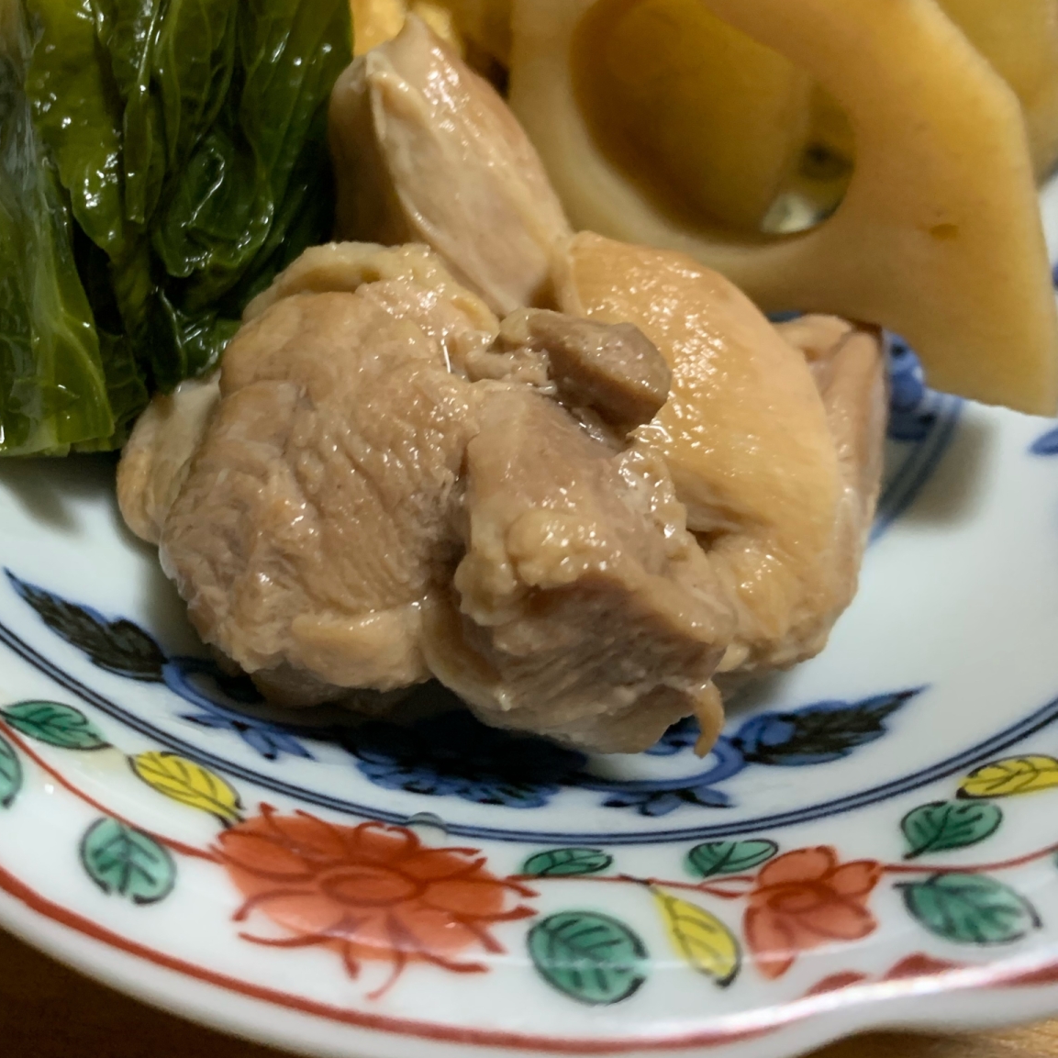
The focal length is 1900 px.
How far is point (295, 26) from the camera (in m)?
0.203
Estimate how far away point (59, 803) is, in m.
0.152
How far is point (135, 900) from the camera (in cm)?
14.8
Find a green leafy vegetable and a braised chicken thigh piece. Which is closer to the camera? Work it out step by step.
Green leafy vegetable: at (124, 156), depth ≈ 19.1 cm
Braised chicken thigh piece: at (509, 450), depth ≈ 16.9 cm
Depths: 16.9 < 19.1
Closer to the camera: braised chicken thigh piece
